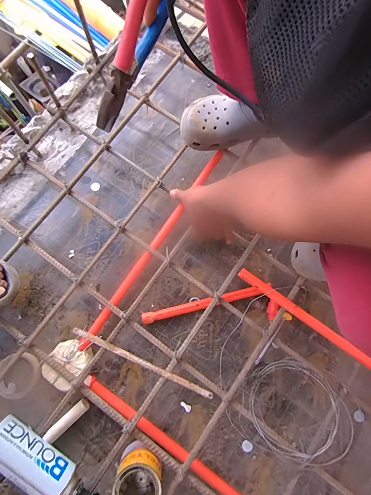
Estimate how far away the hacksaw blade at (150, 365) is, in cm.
54.3
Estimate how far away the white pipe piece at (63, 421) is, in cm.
57.1
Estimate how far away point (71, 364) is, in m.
0.55
